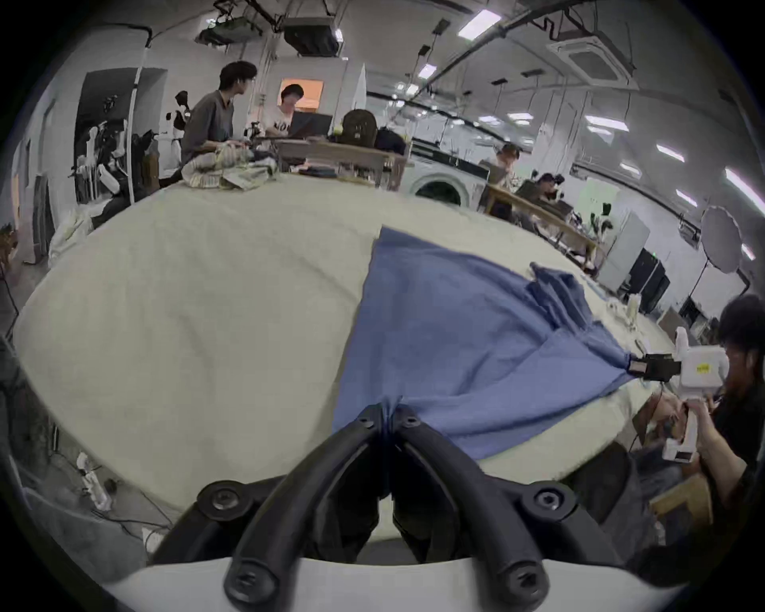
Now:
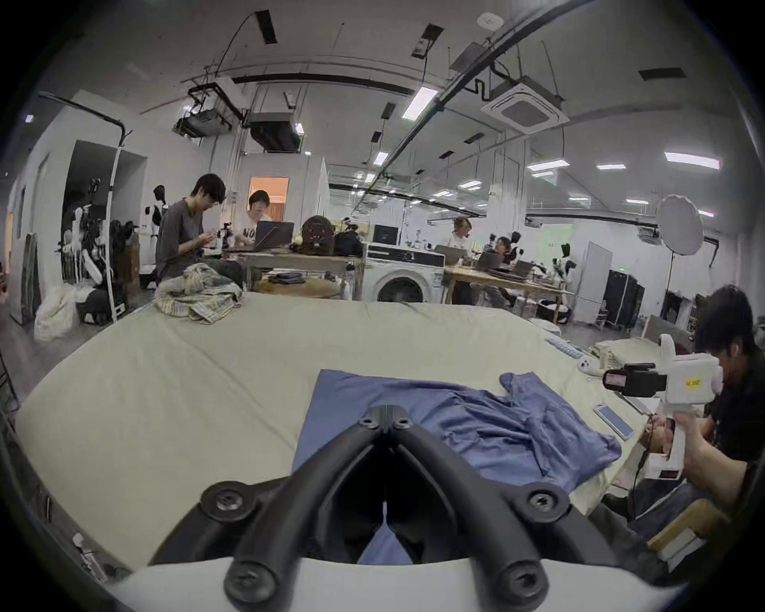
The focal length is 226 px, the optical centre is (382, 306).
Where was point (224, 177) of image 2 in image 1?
[252, 81]
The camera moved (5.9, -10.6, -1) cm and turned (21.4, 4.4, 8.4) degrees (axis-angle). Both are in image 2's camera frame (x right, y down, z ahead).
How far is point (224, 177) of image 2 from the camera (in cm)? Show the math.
Same point in image 1: (252, 81)
Lens distortion: too large to triangulate
Estimated depth: about 420.9 cm
